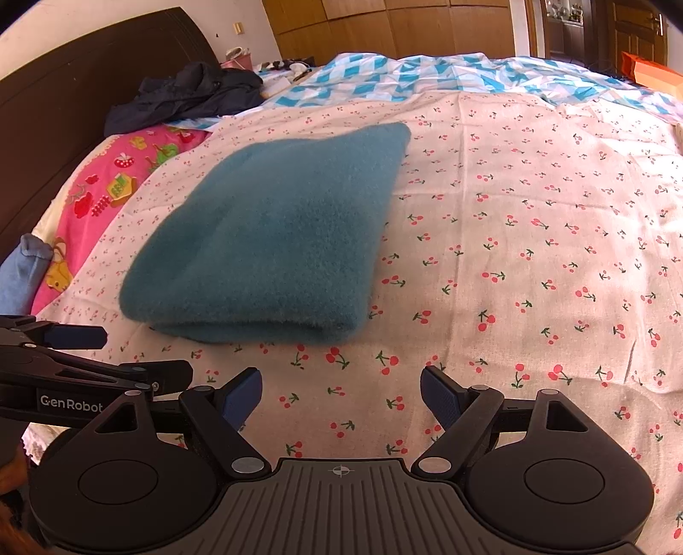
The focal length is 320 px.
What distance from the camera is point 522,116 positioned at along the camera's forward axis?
36.6 centimetres

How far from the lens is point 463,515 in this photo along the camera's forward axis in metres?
0.04

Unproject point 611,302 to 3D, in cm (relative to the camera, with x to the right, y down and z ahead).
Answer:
(20.9, 0.5, 18.2)

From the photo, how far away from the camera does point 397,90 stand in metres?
0.61

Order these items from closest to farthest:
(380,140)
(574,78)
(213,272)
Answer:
(213,272), (380,140), (574,78)

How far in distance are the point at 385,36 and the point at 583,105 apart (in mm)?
1811

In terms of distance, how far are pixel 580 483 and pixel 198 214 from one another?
30.5 cm

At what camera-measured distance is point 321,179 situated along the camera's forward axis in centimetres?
25.2

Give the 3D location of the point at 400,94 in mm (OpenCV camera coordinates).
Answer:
(127, -436, 585)

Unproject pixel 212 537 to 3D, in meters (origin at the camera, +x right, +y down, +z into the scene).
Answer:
(-0.020, 0.038, 0.036)

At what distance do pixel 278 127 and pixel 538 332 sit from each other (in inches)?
22.68

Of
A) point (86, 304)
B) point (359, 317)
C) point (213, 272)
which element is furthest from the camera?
point (86, 304)

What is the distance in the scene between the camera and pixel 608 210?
0.24 metres

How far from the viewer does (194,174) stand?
19.72 inches

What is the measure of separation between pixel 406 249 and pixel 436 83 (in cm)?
54.8

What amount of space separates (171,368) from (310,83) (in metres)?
1.08

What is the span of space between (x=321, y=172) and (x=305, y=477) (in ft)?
0.82

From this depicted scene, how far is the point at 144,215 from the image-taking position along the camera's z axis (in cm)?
46.0

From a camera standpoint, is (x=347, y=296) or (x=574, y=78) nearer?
(x=347, y=296)

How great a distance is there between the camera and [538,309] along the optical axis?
19.8 centimetres

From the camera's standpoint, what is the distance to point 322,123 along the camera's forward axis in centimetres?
54.1

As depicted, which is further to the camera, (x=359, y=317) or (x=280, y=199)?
(x=280, y=199)

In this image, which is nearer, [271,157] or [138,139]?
[271,157]
